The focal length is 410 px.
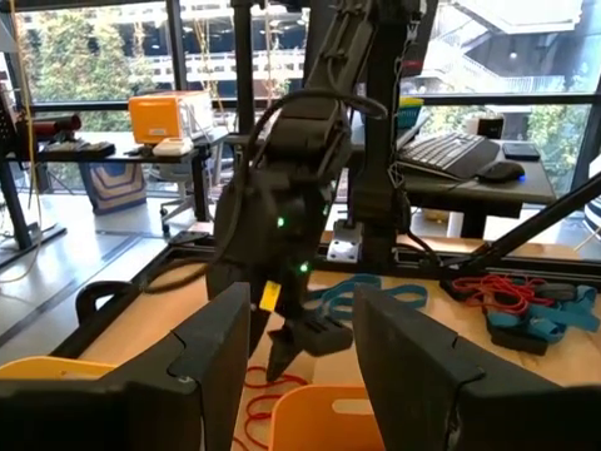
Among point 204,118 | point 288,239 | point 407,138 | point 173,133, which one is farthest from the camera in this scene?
point 204,118

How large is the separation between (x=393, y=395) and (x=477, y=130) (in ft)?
6.328

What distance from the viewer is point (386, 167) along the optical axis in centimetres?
60.6

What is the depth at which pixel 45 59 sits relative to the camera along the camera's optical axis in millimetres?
3314

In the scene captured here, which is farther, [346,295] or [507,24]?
[507,24]

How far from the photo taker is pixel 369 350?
0.092m

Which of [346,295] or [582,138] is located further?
[582,138]

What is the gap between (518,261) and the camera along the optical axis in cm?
68.0

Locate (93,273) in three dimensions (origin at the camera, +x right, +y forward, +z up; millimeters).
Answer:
(-1298, 2432, -302)

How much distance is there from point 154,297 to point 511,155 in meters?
0.999

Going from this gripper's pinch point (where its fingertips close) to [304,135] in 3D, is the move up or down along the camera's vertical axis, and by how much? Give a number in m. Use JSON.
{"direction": "up", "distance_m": 0.103}

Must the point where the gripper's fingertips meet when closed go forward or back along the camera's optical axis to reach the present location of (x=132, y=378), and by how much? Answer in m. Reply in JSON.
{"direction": "back", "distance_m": 0.054}

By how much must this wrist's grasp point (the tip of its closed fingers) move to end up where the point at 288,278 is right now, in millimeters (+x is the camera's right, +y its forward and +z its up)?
(-13, 280, -31)

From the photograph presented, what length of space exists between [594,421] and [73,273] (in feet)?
9.222

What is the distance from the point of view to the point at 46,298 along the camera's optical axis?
2.165 m

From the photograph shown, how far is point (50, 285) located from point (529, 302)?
251.1 centimetres

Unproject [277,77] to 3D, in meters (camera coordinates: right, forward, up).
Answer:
(-0.181, 3.087, 1.128)

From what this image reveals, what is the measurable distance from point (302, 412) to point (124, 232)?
9.898 ft

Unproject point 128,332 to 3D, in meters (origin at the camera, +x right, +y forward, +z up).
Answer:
(-0.231, 0.525, -0.144)

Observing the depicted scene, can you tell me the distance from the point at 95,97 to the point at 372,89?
11.612 ft

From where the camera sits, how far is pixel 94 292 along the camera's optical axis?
0.563 metres

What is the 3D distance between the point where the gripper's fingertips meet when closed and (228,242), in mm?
240

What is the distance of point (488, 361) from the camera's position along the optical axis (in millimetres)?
67

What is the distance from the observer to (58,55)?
3.307m

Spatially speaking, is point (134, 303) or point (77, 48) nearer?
point (134, 303)

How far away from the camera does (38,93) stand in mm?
3392

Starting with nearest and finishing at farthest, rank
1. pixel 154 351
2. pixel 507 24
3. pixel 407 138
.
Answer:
pixel 154 351 → pixel 407 138 → pixel 507 24
